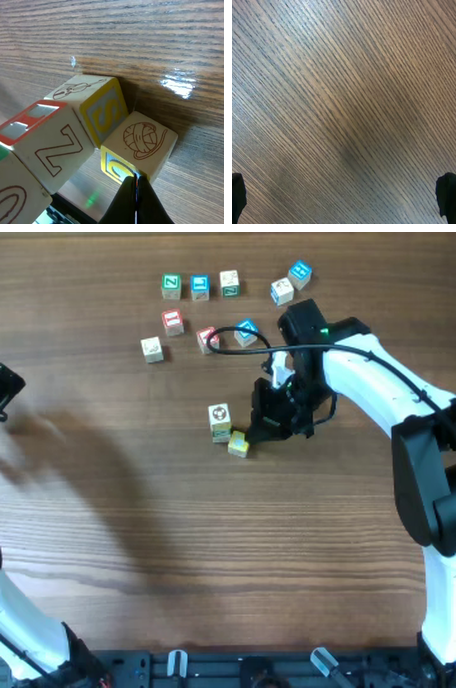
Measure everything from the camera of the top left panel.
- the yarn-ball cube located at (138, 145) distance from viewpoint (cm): 10.1
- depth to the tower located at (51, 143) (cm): 8.6
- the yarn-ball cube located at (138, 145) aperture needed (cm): 3.1
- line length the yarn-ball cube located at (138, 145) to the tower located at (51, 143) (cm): 4.0
